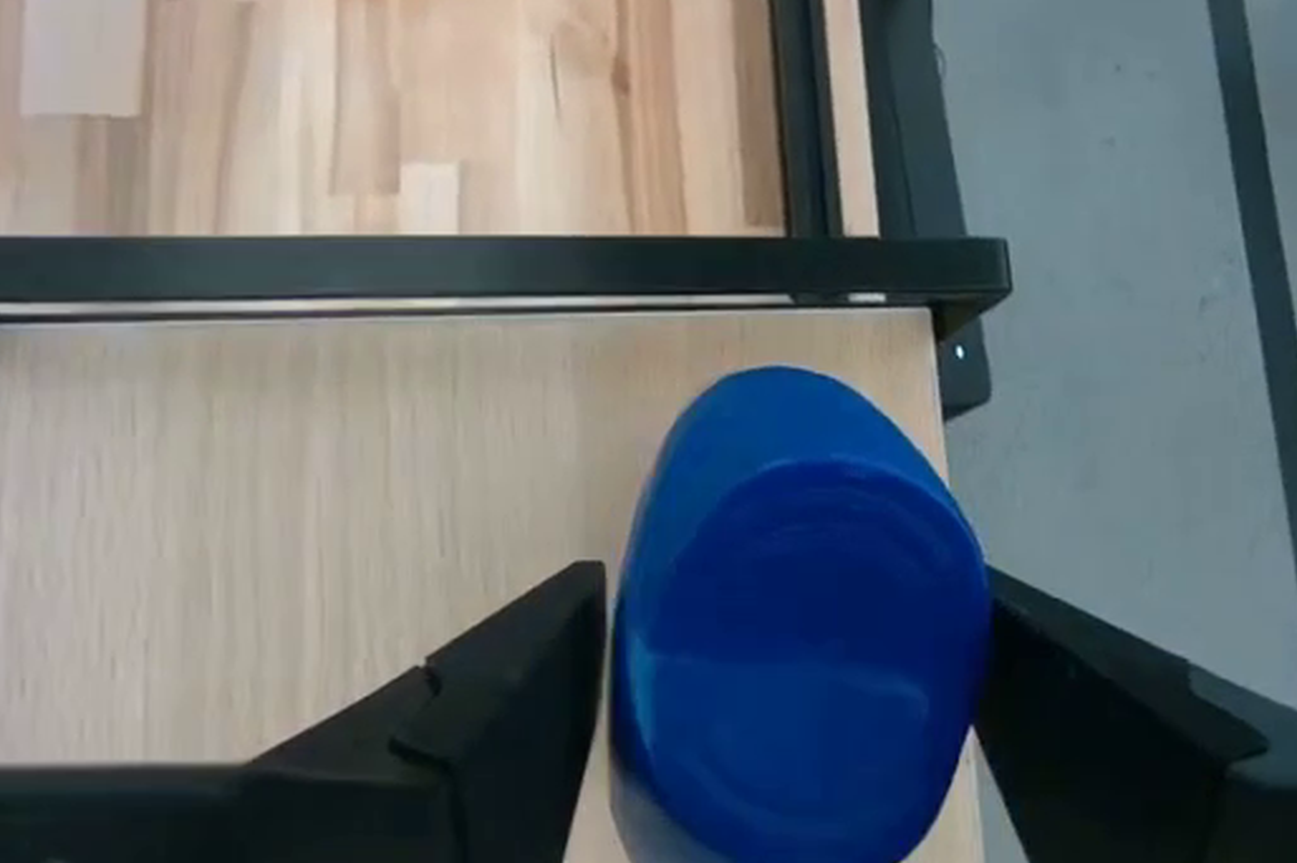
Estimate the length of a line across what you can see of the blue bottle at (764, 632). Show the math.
Real span ≈ 4.0 cm
Edge pixels: (613, 624), (986, 645)
Span in pixels = sqrt((986 - 613)^2 + (645 - 624)^2) = 374 px
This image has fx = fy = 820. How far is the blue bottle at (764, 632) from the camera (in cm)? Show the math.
Distance = focal length * real span / span in pixels = 820 * 4.0 / 374 = 8.8 cm
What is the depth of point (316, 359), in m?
0.178
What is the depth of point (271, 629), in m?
0.167
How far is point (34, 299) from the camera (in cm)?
13.4
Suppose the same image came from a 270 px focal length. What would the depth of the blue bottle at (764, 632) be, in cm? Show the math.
Distance = focal length * real span / span in pixels = 270 * 4.0 / 374 = 2.9 cm
